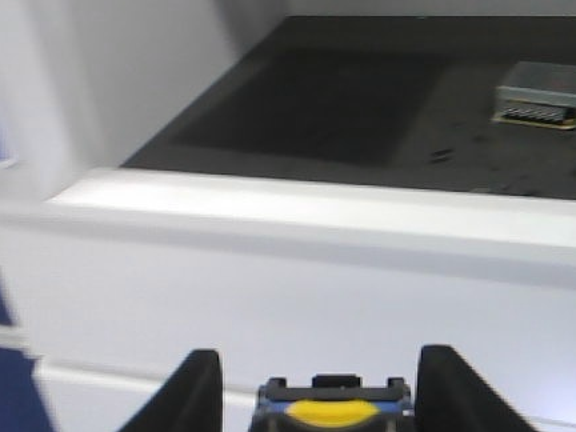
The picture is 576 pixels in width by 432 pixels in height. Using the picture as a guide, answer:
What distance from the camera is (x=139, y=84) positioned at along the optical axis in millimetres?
732

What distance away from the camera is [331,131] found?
77.3 centimetres

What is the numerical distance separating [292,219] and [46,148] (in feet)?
0.738

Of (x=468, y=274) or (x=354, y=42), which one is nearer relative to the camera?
(x=468, y=274)

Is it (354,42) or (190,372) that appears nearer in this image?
(190,372)

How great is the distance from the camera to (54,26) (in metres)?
0.571

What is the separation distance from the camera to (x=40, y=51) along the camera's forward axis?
547 millimetres

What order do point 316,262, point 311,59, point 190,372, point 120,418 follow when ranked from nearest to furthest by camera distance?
point 190,372 < point 316,262 < point 120,418 < point 311,59

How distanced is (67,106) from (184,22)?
0.970ft

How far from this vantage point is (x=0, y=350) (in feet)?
2.662

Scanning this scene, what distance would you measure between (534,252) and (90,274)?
1.253 ft

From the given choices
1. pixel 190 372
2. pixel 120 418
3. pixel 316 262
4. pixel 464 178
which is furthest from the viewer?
pixel 120 418

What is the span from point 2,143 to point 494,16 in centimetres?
90.3

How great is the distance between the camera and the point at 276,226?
0.526m

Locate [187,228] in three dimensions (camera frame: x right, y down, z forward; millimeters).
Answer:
(-84, 11, 554)

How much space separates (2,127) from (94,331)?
8.32 inches

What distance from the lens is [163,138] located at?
31.48 inches

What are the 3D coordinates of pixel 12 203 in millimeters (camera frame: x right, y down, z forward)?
(-240, -11, 591)

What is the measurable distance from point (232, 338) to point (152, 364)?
0.330 feet

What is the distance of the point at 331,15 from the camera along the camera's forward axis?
1.251m

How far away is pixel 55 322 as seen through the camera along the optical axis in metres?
0.654

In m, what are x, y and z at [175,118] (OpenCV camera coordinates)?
(-0.144, -0.125, 0.849)

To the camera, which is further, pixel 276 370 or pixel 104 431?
pixel 104 431
